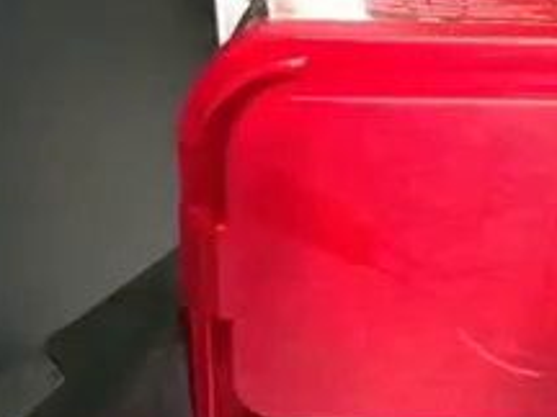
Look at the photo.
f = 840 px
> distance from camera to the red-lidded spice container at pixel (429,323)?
about 7.9 centimeters
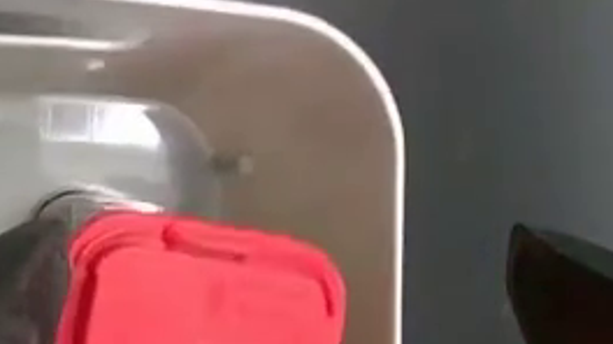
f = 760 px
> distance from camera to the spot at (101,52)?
about 15.4 centimeters
